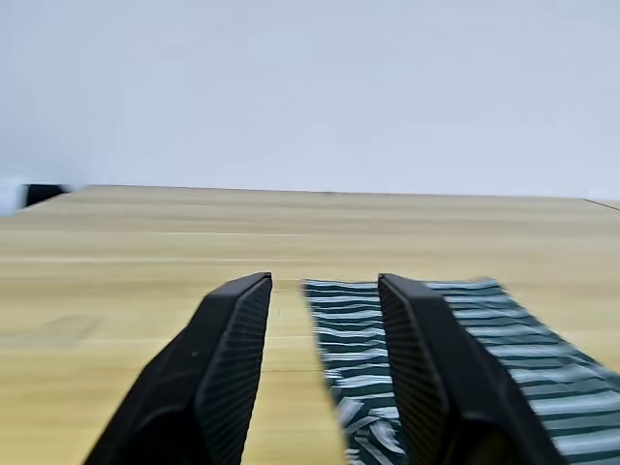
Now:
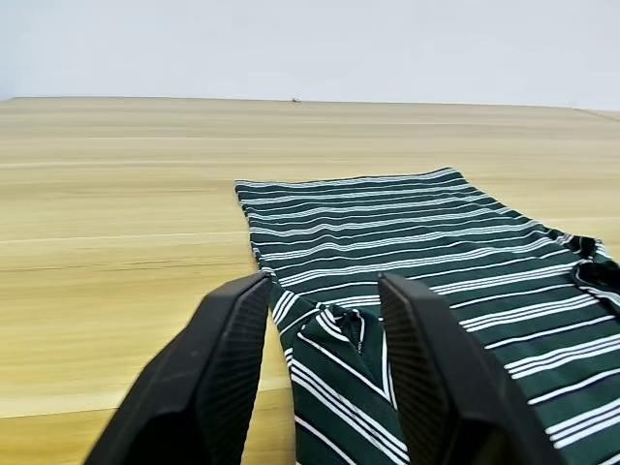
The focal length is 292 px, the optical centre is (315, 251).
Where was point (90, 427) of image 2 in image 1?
out of view
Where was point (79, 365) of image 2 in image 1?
hidden
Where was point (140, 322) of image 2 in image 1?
hidden
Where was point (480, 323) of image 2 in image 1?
hidden
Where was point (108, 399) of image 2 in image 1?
out of view
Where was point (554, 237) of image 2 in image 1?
[592, 366]
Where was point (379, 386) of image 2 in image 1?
out of view
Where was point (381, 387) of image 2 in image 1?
out of view
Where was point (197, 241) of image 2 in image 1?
[274, 340]
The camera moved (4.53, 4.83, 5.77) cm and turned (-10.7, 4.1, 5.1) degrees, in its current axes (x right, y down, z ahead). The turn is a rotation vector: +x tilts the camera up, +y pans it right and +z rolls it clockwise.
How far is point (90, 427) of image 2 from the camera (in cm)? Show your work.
In image 1: out of view, so can't triangulate
Depth by eye ≈ 14.1 cm
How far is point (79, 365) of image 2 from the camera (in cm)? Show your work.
In image 1: hidden, so can't triangulate
Depth by eye ≈ 16.5 cm
